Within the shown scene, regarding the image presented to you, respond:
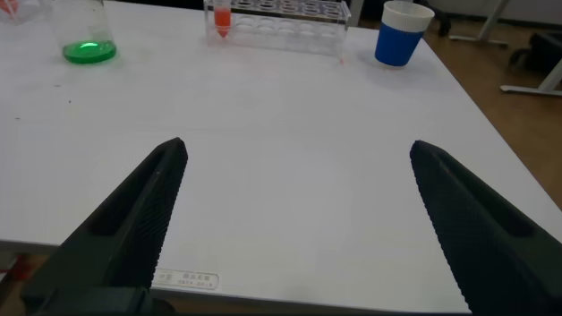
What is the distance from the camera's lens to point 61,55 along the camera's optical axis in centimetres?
43.7

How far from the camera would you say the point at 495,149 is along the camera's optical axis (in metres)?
0.371

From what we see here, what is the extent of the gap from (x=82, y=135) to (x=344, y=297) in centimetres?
31.4

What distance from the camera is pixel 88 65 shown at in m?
0.424

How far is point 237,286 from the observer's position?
21.7 cm

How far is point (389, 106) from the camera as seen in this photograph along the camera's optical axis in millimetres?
421

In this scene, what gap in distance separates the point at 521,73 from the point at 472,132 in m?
2.617

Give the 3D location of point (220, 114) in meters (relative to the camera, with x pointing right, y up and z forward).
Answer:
(-0.077, 0.056, 0.369)

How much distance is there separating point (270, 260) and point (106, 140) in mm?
223

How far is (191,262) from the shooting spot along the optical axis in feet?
0.744

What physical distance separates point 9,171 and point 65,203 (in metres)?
0.077

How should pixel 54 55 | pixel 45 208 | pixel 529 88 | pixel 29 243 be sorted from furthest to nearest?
pixel 529 88
pixel 54 55
pixel 45 208
pixel 29 243

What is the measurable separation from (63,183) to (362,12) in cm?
322.0

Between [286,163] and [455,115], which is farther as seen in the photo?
[455,115]

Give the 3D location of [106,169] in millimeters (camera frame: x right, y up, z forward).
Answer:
(-175, -12, 286)

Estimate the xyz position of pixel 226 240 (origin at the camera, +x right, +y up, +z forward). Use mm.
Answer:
(-46, -70, 244)

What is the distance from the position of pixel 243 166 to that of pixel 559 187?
178.0 cm

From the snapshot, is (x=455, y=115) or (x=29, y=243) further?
(x=455, y=115)

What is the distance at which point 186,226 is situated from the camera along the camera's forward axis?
250 mm

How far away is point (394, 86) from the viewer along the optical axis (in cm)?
46.4

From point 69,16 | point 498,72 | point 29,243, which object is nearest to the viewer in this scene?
point 29,243

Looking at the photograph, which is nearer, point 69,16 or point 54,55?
point 69,16

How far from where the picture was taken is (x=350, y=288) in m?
0.226
